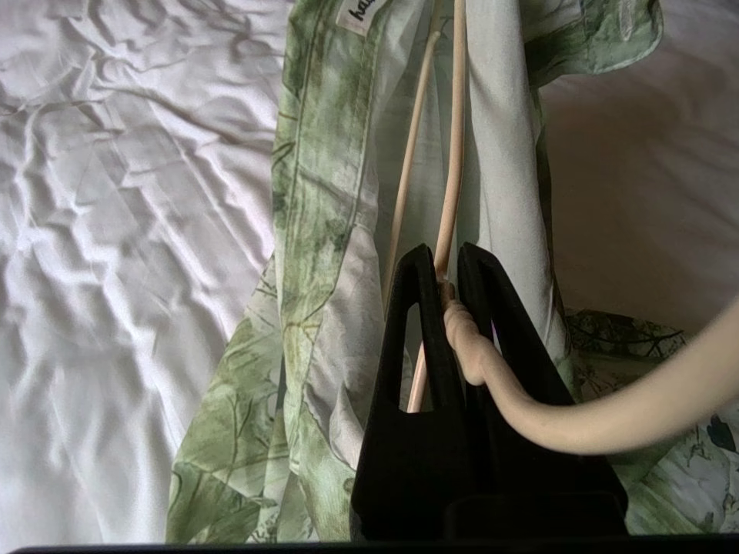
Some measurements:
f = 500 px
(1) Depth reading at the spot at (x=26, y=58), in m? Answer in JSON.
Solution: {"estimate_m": 0.551}
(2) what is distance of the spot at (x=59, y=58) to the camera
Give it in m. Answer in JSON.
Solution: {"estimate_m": 0.547}
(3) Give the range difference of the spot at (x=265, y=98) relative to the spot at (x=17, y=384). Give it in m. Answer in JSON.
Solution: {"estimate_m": 0.120}
